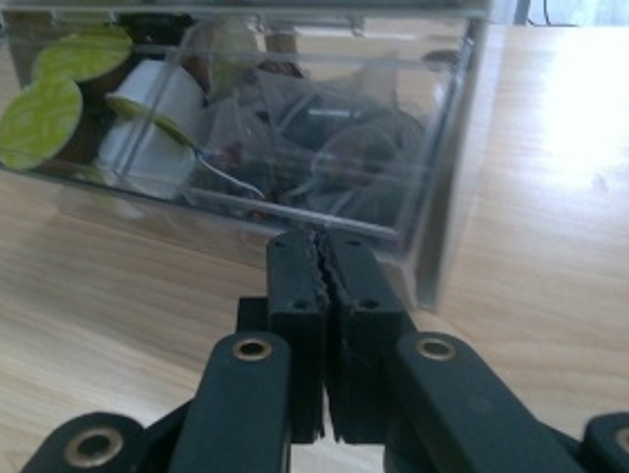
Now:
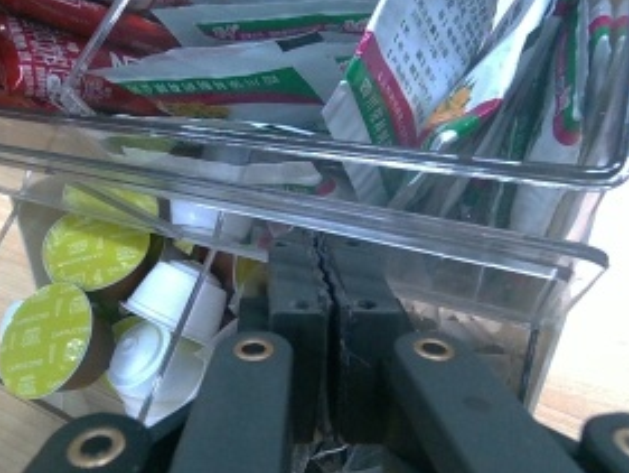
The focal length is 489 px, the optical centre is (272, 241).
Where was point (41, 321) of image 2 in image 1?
[33, 108]
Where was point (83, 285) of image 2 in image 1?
[73, 77]
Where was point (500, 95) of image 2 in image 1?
out of view
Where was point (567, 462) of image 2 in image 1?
on the gripper
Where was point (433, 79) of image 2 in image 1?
out of view
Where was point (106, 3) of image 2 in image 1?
out of view
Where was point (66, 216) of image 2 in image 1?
[54, 36]
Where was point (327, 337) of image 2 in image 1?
on the gripper
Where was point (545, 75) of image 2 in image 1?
out of view
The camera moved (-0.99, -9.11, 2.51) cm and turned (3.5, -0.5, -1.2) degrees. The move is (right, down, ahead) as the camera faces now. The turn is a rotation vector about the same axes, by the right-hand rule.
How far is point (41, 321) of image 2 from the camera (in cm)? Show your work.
Match in image 1: (33, 108)
Lens distortion: small
With the camera's turn undone = (33, 108) rotated by (-3.5, 0.5, 1.2) degrees = (44, 135)
Shift in y = 135 − 321 = -186 px
Pixels from centre = 135 − 241 = -106 px
Depth = (focal length × move down − pixels from centre × move ahead) / shift = (489 × (-9.11) − (-106) × 2.51) / (-186) = (-4454.79 − (-266.06)) / (-186) = -4188.73 / (-186) = 22.5 cm
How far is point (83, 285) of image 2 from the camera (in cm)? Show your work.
Match in image 1: (73, 77)
Lens distortion: small
With the camera's turn undone = (73, 77) rotated by (-3.5, 0.5, 1.2) degrees = (85, 106)
Shift in y = 106 − 285 = -179 px
Pixels from centre = 106 − 241 = -135 px
Depth = (focal length × move down − pixels from centre × move ahead) / shift = (489 × (-9.11) − (-135) × 2.51) / (-179) = (-4454.79 − (-338.85)) / (-179) = -4115.94 / (-179) = 23.0 cm
